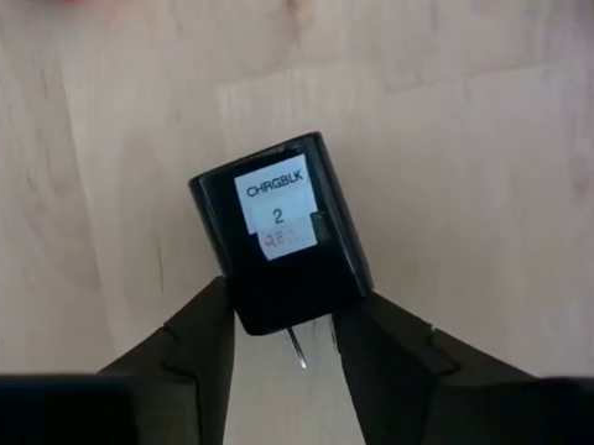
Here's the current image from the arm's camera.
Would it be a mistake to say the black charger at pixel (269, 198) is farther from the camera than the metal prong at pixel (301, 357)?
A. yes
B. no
A

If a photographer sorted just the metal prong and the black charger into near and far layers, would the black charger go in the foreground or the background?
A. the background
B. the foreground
B

